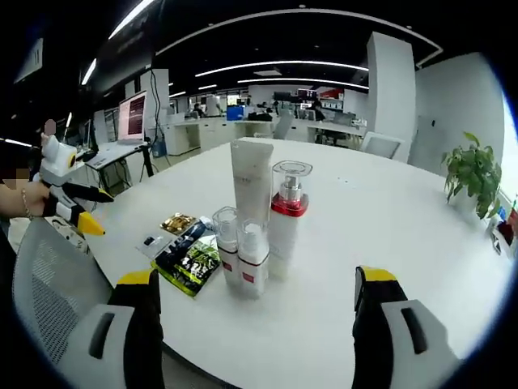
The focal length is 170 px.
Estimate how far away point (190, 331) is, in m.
0.156
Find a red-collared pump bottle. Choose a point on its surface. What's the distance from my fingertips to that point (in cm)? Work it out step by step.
Where the fingertips would meet: at (270, 265), depth: about 12.8 cm
Red-collared pump bottle: at (290, 198), depth: about 17.8 cm
Forward = object depth - fingertip depth = 17.8 - 12.8 = 5.0 cm
Right of the fingertips: about 2.4 cm
Down from the fingertips: about -5.2 cm
Distance = sqrt(forward^2 + right^2 + down^2) = sqrt(5.0^2 + 2.4^2 + (-5.2)^2) = 7.6 cm
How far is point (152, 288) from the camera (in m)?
0.074
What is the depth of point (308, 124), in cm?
238.4
